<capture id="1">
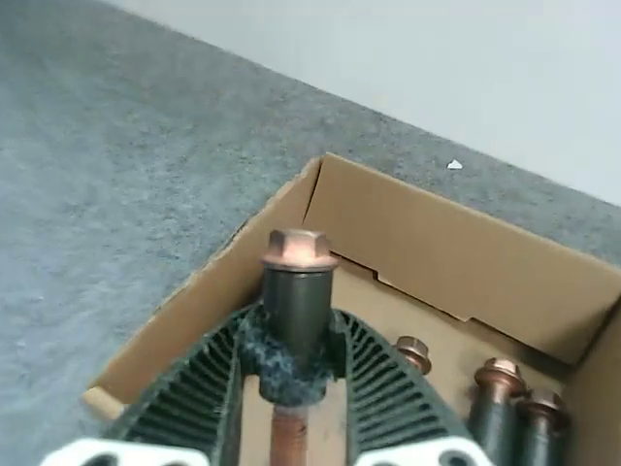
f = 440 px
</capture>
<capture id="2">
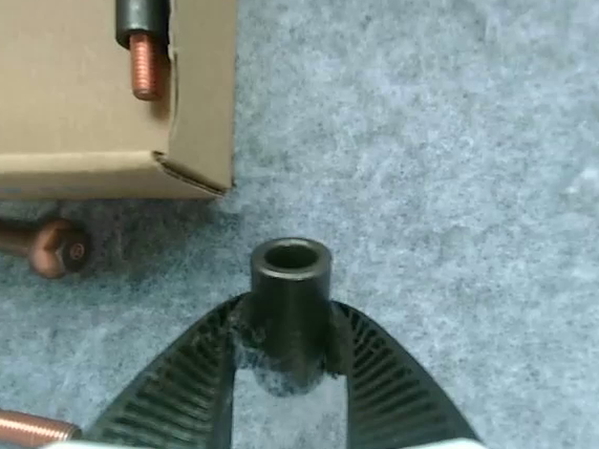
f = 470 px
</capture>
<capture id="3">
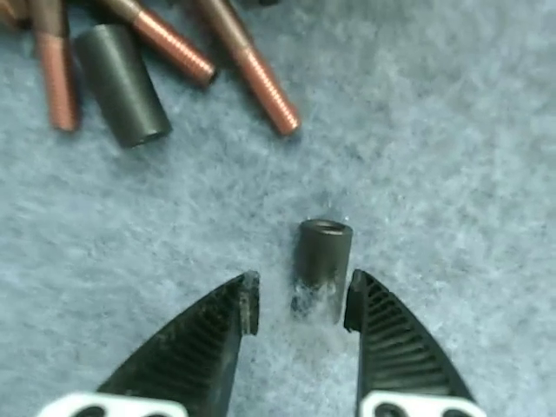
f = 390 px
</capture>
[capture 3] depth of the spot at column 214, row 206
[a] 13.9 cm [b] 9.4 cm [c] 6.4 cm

a

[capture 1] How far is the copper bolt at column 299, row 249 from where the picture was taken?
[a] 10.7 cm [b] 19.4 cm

a

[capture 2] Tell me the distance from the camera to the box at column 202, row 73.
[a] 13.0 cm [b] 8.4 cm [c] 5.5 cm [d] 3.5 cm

a

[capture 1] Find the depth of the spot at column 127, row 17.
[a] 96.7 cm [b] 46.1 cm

b

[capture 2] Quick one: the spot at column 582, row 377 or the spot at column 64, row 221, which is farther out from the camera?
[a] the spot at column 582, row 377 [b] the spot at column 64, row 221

b

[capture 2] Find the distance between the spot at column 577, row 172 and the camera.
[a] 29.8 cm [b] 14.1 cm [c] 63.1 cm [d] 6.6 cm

b

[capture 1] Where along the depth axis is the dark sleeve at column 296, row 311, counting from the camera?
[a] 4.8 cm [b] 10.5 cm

b

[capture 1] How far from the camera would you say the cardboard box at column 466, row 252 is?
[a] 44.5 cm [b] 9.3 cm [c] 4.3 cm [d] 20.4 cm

d

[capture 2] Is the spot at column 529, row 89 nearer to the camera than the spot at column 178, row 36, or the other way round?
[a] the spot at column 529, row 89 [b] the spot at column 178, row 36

b

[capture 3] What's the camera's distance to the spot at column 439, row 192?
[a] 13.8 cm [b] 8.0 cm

a

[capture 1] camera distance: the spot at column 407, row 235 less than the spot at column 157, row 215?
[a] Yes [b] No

a

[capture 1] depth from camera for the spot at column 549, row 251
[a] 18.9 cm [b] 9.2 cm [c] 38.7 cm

a

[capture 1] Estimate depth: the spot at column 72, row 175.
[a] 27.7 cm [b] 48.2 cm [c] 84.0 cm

a

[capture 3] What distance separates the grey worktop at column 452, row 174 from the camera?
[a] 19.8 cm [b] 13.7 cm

b

